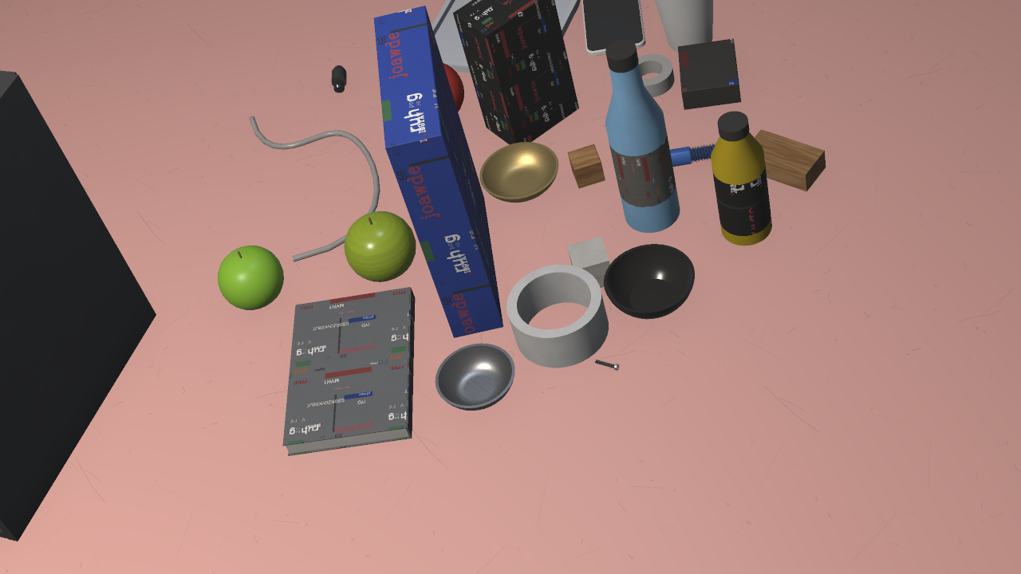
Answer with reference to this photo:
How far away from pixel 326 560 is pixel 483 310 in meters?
0.303

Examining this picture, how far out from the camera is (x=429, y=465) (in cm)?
151.4

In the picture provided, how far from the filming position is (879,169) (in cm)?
165.2

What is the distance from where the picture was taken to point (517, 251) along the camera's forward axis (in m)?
1.680

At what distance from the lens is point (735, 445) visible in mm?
1457

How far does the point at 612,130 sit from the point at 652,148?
0.044 meters

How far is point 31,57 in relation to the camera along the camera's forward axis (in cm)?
210.5

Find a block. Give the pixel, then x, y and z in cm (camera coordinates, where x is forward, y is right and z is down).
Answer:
[790,160], at (165.2, 29.9, -13.5)

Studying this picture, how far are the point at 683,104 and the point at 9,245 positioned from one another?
0.759 m

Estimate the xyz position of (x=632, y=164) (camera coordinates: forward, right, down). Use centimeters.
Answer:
(158.5, 12.4, -12.5)

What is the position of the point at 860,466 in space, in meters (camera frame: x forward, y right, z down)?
(1.414, 0.319, 0.164)

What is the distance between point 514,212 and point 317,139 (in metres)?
0.294

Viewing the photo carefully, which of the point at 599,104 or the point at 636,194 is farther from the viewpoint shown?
the point at 599,104

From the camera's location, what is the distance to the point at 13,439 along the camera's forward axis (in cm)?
153.0

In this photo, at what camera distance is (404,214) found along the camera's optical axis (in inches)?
69.08

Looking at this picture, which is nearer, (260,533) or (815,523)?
(815,523)

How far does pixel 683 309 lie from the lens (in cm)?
157.9

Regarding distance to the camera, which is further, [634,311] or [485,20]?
[485,20]
